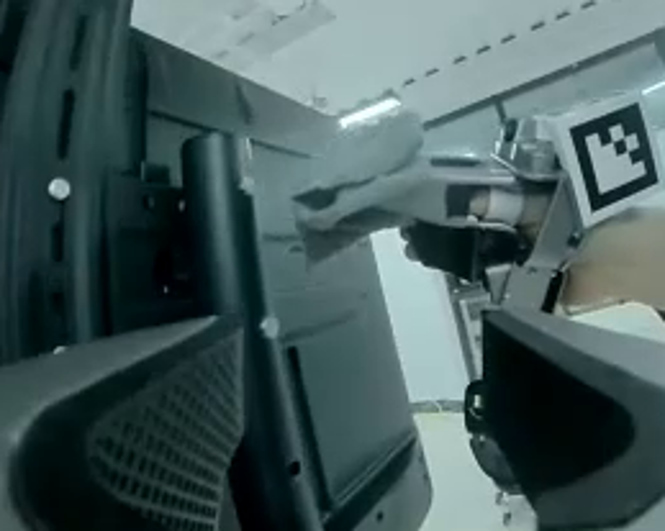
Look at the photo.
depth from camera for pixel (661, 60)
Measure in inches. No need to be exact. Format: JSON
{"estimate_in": 96}

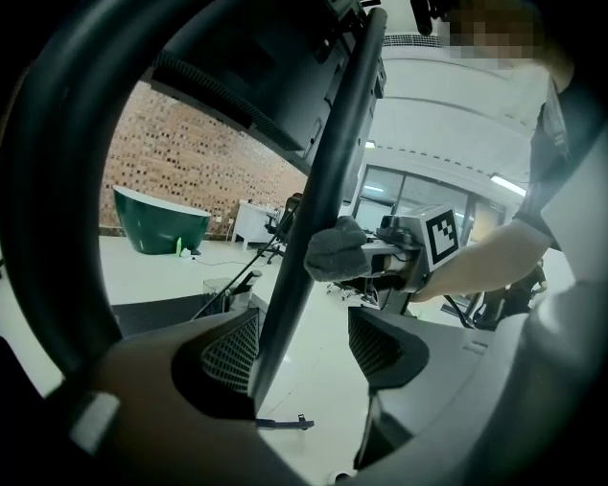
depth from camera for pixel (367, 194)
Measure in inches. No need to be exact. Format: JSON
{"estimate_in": 133}

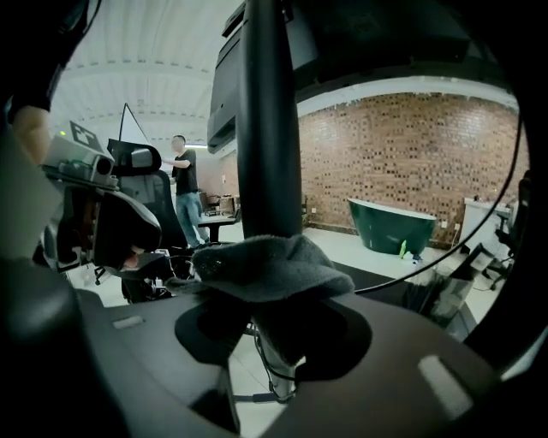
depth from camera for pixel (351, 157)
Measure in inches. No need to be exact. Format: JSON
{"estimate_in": 76}

